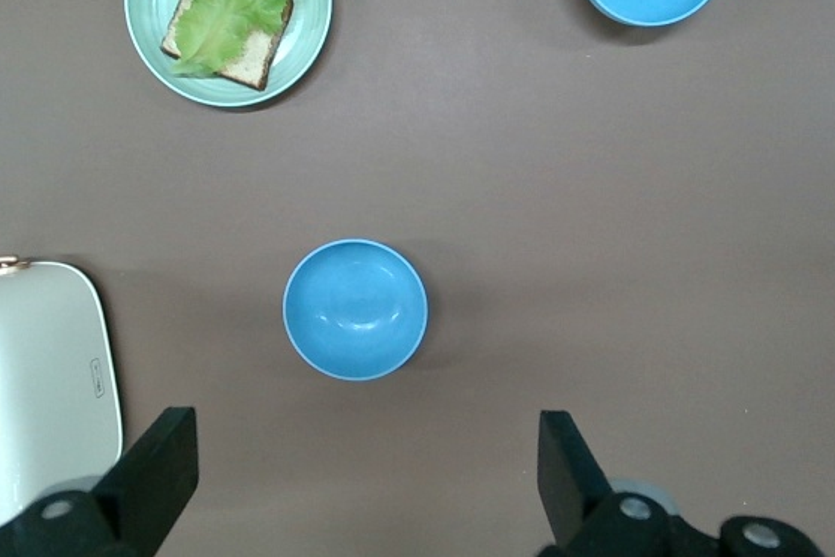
Input: Along the approach direction, how far must the gripper still advance to reach the medium-blue bowl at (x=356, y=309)?
(a) 0.13m
(b) 0.41m
(c) 0.23m
Output: (b)
Input: What lateral offset do the fingertips have to make up to be aligned with the medium-blue bowl?
(a) 0.04m left
(b) 0.04m right
Output: (a)
